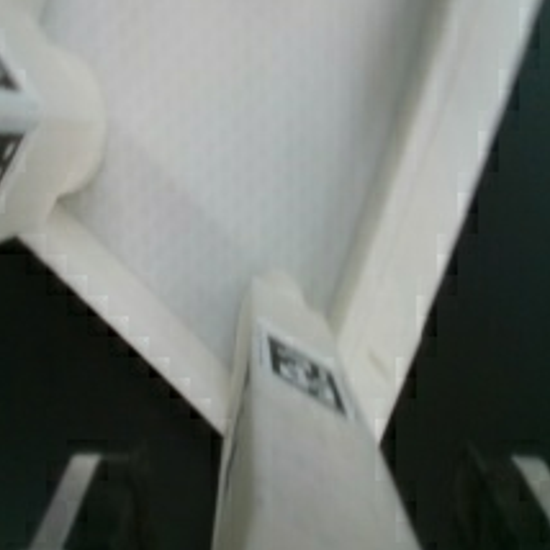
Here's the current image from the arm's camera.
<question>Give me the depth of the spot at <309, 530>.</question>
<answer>6.6 cm</answer>
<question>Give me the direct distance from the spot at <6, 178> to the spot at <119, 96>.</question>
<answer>6.9 cm</answer>
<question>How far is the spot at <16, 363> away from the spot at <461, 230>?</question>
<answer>20.6 cm</answer>
